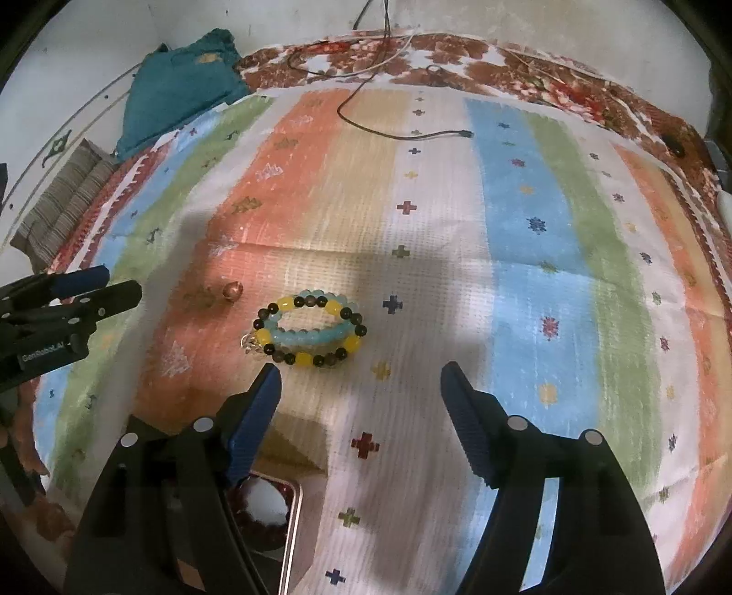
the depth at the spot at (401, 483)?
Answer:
Approx. 0.165 metres.
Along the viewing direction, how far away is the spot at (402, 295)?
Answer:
Approx. 0.234 metres.
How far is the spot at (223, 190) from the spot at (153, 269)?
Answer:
Approx. 0.142 metres.
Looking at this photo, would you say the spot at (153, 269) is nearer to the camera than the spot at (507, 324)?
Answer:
No.
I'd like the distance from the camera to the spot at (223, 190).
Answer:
Approx. 0.327 metres.
